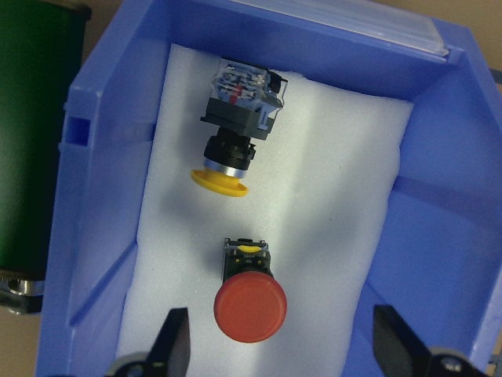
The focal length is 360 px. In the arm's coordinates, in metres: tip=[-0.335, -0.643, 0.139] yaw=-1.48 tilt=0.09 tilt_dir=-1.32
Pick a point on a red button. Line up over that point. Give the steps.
Red button: at (249, 302)
Going straight down, the gripper lands at: (270, 295)
Error right in the picture: about -0.011 m
Error up in the picture: about -0.004 m
Picture right, in the arm's axes = (cos(yaw), sin(yaw)) = (cos(-1.48), sin(-1.48)) = (0.091, -0.996)
Picture up, in the arm's axes = (-sin(yaw), cos(yaw)) = (0.996, 0.091)
Move = error right * picture right + error up * picture up = -0.011 * (0.091, -0.996) + (-0.004) * (0.996, 0.091) = (-0.005, 0.011) m
Target = tip + move = (-0.335, -0.643) + (-0.005, 0.011) = (-0.340, -0.632) m
Distance to move = sqrt((-0.005)^2 + 0.011^2) = 0.012 m
Lined up before the move (within 0.02 m)? 0.012 < 0.02, so yes
